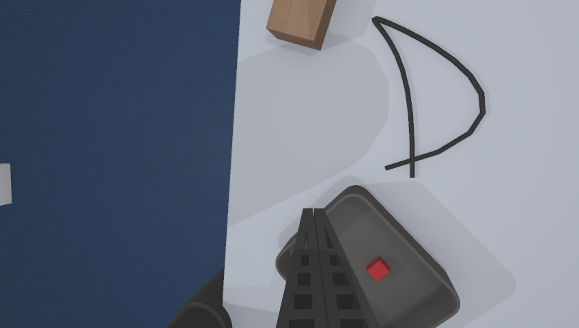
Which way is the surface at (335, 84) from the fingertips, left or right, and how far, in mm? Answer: right: 48
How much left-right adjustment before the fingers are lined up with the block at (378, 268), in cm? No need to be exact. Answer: right: 10
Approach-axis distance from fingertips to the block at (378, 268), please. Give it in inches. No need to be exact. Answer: 6
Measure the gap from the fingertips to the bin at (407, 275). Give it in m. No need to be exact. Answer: 0.30
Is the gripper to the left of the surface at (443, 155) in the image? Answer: yes
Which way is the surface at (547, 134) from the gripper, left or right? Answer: right
